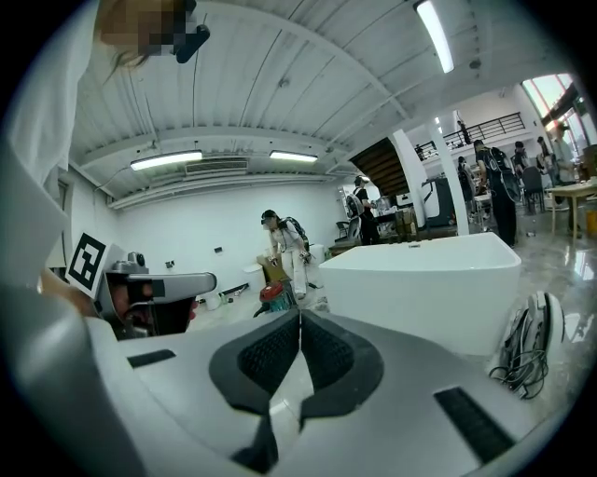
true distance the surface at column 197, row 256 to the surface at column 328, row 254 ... 344 cm.
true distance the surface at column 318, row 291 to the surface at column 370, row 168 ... 406 cm.
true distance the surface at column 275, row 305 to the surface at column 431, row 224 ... 359 cm.
